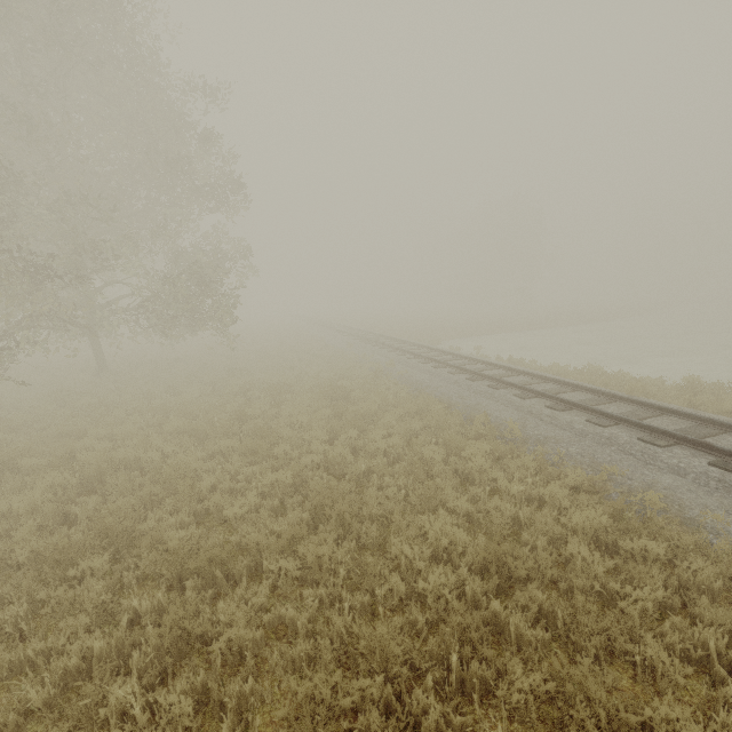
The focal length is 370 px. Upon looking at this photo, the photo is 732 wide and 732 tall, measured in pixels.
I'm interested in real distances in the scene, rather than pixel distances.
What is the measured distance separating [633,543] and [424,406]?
21.8 feet

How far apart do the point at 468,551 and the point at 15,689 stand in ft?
17.1

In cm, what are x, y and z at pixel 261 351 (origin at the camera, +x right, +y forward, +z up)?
(-608, 2127, 83)

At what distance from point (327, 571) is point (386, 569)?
2.72ft

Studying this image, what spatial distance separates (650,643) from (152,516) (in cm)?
701

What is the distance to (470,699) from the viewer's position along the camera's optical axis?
11.7 ft

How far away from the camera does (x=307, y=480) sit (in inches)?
297

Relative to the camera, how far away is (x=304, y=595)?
4629mm

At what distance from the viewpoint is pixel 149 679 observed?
3.60 m

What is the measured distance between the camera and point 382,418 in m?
10.2

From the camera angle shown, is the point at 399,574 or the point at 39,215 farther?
the point at 39,215

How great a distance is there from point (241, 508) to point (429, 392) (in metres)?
7.87

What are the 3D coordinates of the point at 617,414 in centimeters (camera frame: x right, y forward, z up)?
(580, 846, -112)

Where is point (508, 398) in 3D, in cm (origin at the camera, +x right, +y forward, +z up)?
(422, 1084, -97)

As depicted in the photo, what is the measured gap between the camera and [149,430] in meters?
10.1

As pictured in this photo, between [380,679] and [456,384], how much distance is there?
33.7 feet

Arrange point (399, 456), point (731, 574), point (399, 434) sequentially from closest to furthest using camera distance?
point (731, 574)
point (399, 456)
point (399, 434)

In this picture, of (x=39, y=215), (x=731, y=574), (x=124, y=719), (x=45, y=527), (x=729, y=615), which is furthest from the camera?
(x=39, y=215)

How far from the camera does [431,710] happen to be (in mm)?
3168

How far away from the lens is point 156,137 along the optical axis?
17.6 metres

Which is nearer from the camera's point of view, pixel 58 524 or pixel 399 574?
pixel 399 574

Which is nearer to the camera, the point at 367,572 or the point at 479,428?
the point at 367,572
